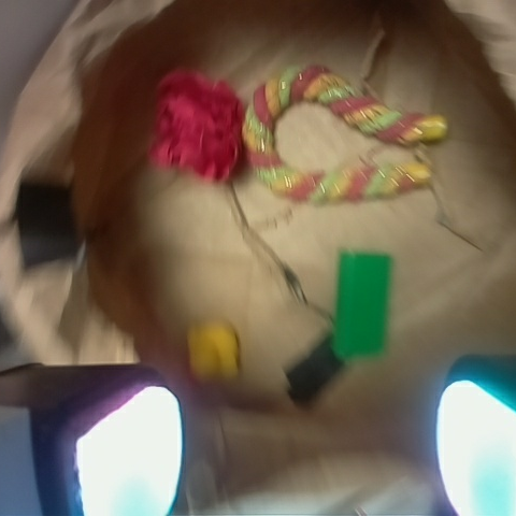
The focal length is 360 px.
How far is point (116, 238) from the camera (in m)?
0.216
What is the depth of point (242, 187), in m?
0.212
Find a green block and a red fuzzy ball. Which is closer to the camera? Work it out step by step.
Green block: pixel (362, 303), depth ≈ 21.0 cm
Red fuzzy ball: pixel (196, 124), depth ≈ 17.2 cm
Compare the depths: 17.2 < 21.0
Closer: red fuzzy ball
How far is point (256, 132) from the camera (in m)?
0.195
